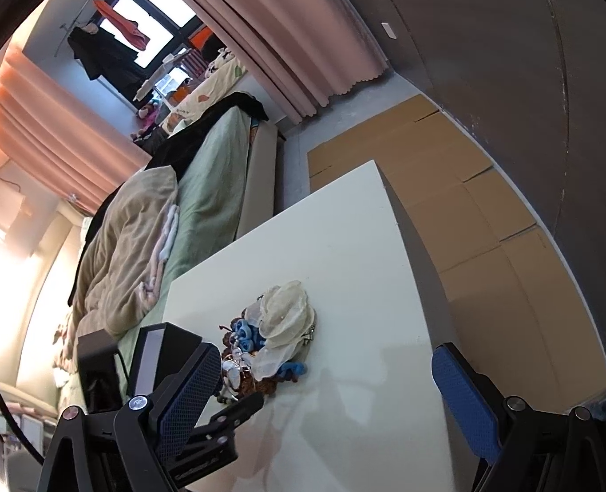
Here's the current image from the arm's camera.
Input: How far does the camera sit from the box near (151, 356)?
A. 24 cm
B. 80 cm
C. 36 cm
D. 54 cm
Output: C.
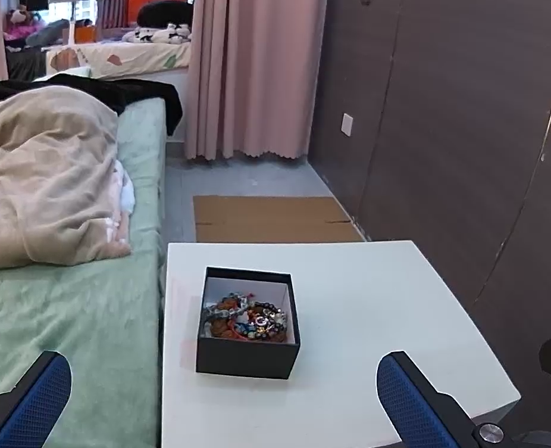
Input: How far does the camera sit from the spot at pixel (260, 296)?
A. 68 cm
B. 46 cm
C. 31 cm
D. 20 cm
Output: B.
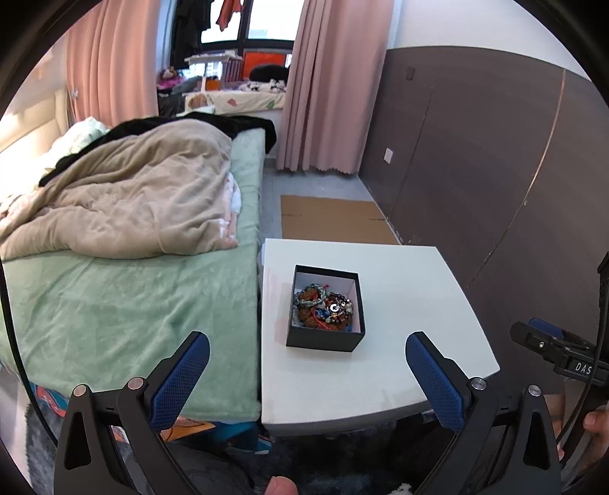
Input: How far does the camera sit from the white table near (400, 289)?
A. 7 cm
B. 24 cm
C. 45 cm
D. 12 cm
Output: C.
